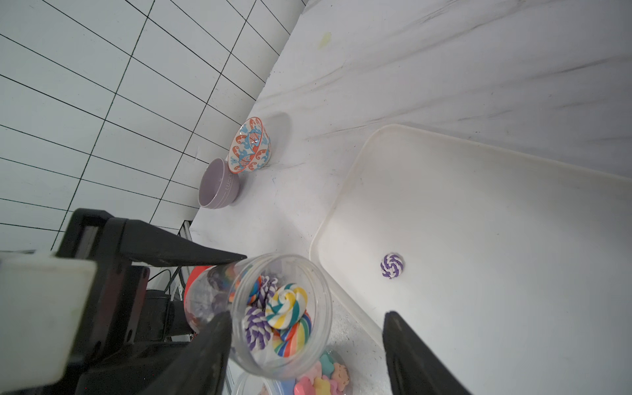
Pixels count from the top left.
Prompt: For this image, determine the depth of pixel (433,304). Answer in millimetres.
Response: It's about 222 millimetres away.

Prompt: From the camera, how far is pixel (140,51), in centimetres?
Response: Around 47.7 centimetres.

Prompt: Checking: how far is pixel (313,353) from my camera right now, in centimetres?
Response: Somewhere near 11.7 centimetres.

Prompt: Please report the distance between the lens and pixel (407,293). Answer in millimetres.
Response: 240 millimetres.

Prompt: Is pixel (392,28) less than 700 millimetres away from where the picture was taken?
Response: yes

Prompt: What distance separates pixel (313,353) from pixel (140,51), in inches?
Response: Close to 24.9 inches.

